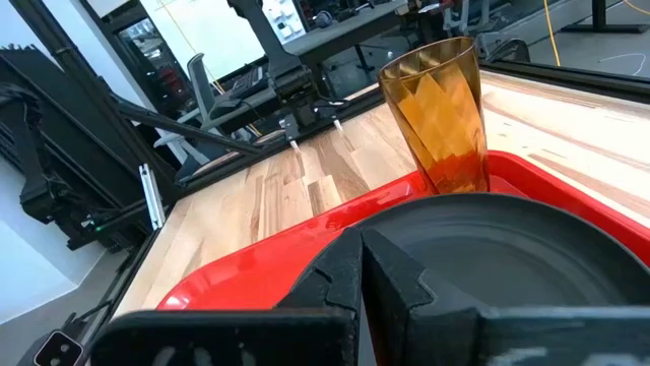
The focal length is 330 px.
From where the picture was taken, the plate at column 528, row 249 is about 26.9 cm away.
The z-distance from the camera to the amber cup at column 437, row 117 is 29.7 cm.
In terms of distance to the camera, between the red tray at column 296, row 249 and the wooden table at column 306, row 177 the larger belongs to the wooden table.
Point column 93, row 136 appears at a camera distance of 263.0 cm.
